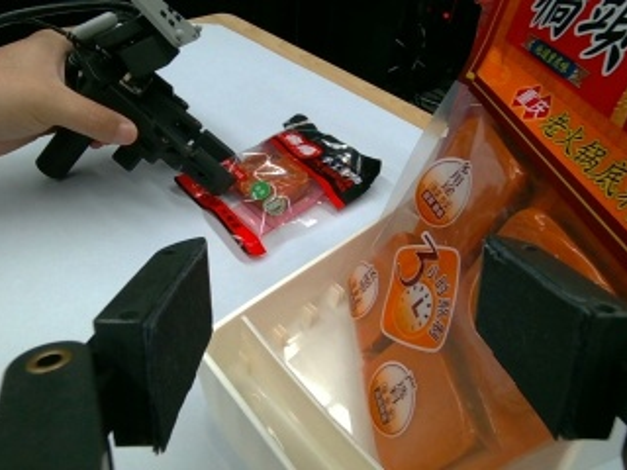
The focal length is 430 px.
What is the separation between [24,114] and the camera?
26.4 cm

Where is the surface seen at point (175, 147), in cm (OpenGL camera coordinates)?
(-10.3, 6.5, -31.4)

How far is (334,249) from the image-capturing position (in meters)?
0.259

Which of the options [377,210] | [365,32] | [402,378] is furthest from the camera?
[365,32]

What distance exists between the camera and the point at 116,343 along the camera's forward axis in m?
0.066

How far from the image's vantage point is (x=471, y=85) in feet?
0.702

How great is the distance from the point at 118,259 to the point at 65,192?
3.55 inches

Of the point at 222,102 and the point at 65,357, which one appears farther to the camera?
the point at 222,102

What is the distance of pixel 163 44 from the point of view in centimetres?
28.0

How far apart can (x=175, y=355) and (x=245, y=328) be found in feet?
0.451

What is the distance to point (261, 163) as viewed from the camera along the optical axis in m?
0.359

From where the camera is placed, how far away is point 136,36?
27.5cm

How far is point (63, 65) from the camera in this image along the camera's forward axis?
0.279 m

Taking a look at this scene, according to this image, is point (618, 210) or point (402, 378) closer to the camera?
point (618, 210)

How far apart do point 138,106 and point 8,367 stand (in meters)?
0.270

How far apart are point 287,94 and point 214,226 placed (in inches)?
9.15

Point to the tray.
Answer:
[255,412]

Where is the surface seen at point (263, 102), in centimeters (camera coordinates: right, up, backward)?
(-5.6, 14.9, -47.9)
